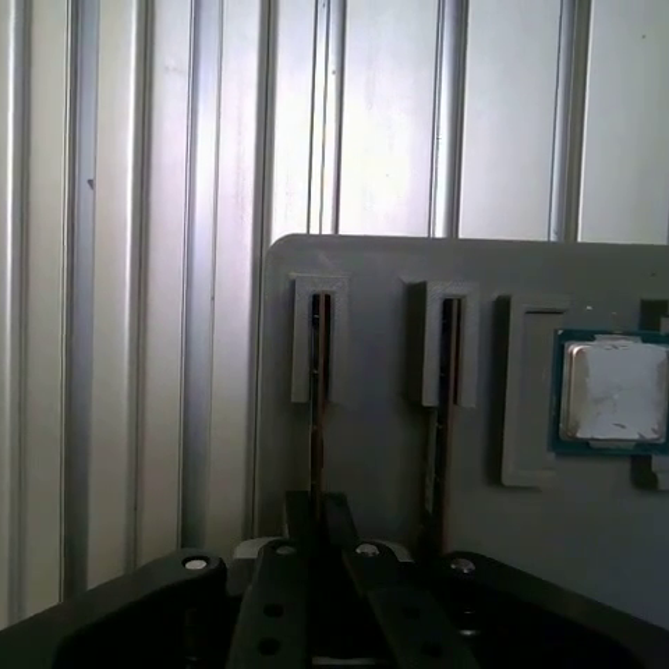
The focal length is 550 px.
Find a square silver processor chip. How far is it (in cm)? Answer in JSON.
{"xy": [616, 377], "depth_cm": 15.9}
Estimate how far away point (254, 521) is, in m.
0.179
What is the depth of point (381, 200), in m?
0.175
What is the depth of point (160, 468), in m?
0.180
